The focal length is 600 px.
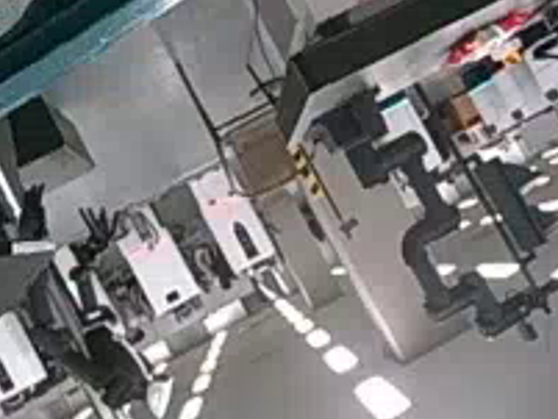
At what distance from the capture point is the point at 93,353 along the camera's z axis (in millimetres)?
2373

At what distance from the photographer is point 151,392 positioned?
7.965 ft

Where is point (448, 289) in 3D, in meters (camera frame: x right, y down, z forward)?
(0.491, 0.234, 1.721)

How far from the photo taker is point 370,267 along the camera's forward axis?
551.9 cm

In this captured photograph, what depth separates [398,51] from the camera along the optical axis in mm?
1420

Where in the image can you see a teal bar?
(126, 12)

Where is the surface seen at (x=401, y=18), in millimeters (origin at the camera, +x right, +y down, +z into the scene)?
(288, -451, 1416)

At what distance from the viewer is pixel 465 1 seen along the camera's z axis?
1.447 m

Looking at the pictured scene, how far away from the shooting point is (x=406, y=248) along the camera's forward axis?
1.762 m

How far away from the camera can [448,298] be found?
5.591 ft

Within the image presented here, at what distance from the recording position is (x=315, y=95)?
4.690 feet
